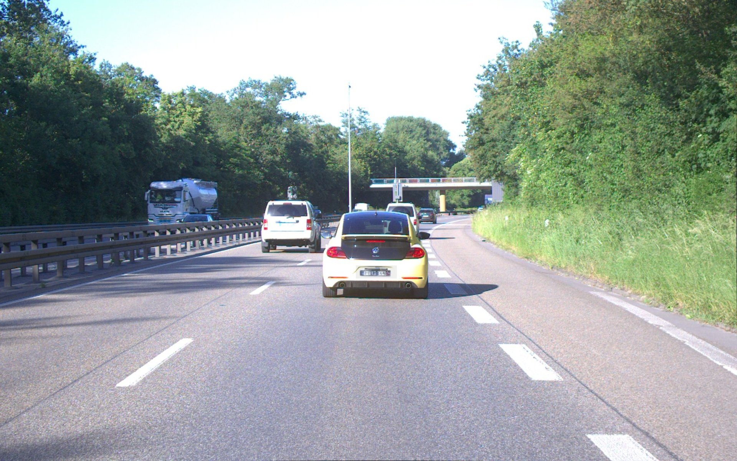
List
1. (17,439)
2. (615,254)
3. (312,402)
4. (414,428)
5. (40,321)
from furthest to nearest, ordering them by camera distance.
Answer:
(615,254) → (40,321) → (312,402) → (414,428) → (17,439)

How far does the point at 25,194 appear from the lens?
255 ft

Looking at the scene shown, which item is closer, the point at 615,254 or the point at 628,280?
the point at 628,280

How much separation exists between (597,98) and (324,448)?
39956mm

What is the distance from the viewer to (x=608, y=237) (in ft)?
109

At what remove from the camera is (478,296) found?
74.6 ft

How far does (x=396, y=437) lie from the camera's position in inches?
347

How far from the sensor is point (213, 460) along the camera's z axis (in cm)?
788

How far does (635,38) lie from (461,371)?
29.4 metres

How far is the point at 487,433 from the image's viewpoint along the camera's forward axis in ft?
29.5

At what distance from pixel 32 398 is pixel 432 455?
3628 millimetres

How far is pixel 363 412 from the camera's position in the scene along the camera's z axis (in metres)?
9.77

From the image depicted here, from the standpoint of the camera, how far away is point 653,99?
3867cm

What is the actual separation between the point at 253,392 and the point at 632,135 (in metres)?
33.4

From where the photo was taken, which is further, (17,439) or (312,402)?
(312,402)

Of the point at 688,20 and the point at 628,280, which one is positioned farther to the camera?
the point at 688,20

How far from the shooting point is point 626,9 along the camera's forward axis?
39704 millimetres

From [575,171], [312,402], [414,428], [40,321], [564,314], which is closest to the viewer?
[414,428]

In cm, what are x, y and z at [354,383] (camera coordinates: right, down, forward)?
(-10, 135, 1136)

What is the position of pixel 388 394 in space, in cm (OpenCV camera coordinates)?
(18, 137, 1077)

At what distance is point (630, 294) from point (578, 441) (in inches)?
612

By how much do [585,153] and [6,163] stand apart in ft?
130

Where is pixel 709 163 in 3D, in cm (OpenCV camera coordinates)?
(913, -165, 3499)
